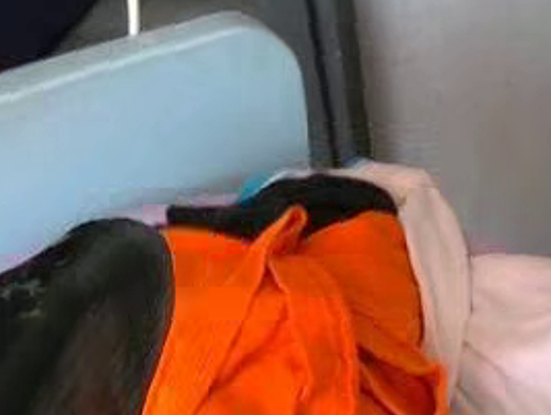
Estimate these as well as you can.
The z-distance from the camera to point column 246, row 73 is 43.2 centimeters.
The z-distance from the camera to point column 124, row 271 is 9.1 centimeters.
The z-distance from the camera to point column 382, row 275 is 30.5 centimeters.
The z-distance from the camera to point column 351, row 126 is 89.4 centimeters.
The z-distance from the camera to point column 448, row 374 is 29.1 centimeters.
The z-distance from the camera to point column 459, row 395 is 29.8 centimeters.
